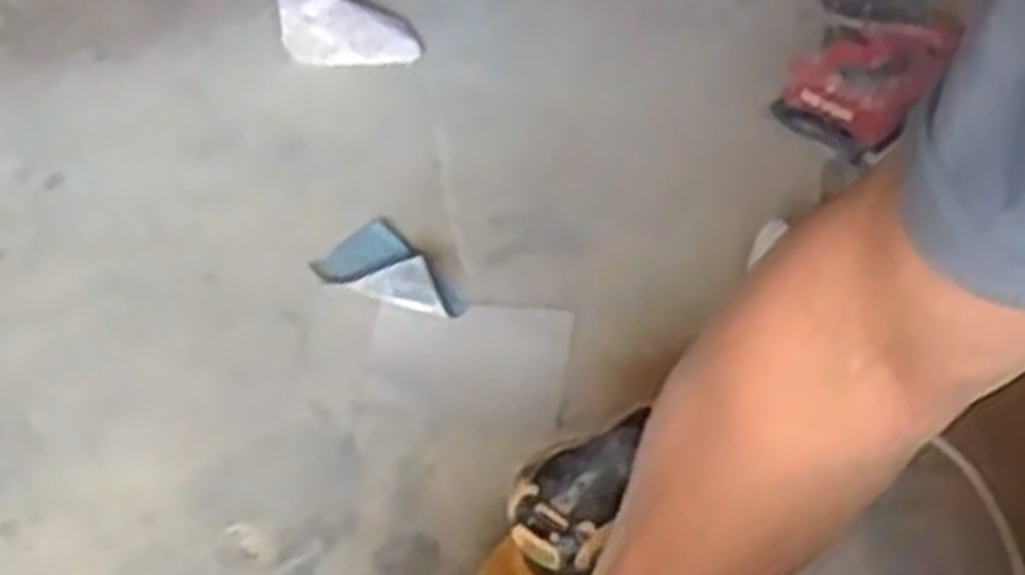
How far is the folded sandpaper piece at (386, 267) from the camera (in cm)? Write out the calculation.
Edges: (311, 262), (462, 310)
Real size ≈ 11.5 cm
Apparent size = sqrt((462 - 311)^2 + (310 - 262)^2) = 158 px
Focal length ≈ 1360 px
Depth = focal length * real size / apparent size = 1360 * 11.5 / 158 = 99.0 cm
